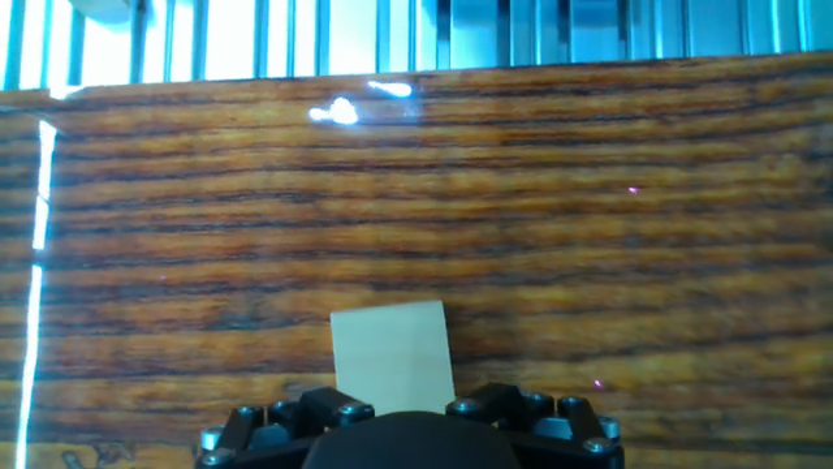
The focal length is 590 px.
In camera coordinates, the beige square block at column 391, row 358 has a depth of 0.307 m.
